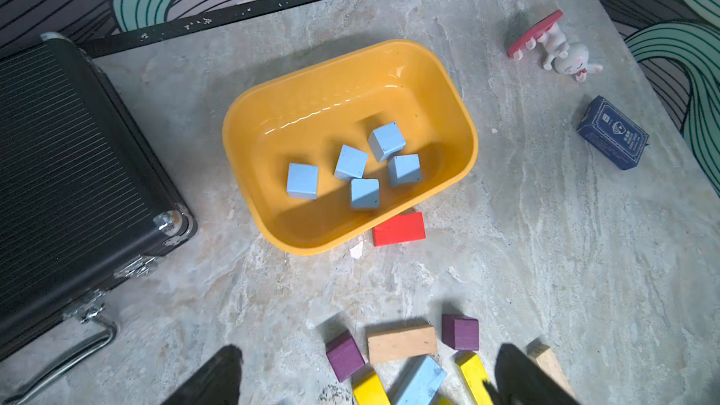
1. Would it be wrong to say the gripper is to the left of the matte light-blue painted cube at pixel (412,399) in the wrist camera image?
no
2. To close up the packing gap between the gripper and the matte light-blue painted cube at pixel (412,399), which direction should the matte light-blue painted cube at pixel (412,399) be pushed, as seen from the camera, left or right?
left
